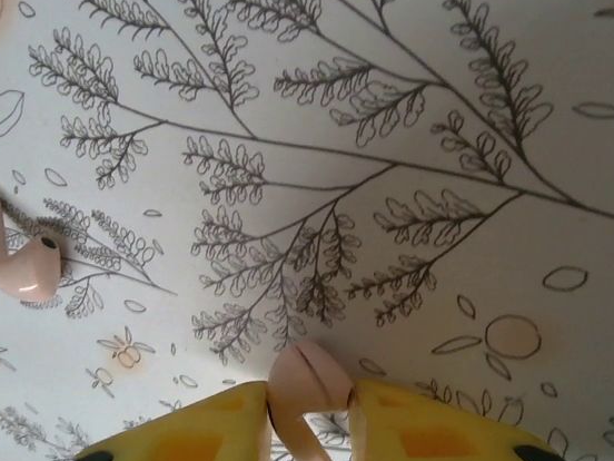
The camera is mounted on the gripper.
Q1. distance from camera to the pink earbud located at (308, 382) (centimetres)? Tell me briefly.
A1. 8.6 cm or so.

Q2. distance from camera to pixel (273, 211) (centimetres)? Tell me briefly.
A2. 8.6 cm or so.

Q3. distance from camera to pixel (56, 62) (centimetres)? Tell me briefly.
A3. 9.5 cm or so.

